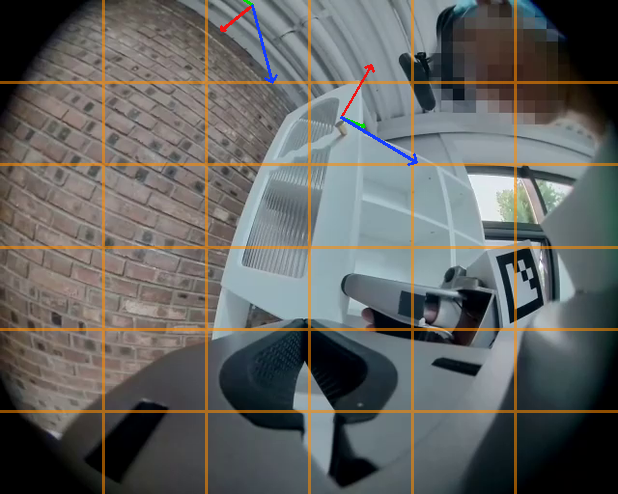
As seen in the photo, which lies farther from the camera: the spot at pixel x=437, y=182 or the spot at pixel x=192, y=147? the spot at pixel x=437, y=182
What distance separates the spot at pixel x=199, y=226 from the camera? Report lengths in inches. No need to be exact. 18 inches
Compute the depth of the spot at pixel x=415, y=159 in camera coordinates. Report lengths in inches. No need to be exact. 19 inches
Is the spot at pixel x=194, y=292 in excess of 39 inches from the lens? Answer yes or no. no
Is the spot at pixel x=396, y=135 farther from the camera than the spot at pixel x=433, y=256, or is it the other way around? the spot at pixel x=396, y=135
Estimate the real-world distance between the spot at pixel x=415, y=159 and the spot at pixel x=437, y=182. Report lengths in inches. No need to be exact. 5 inches
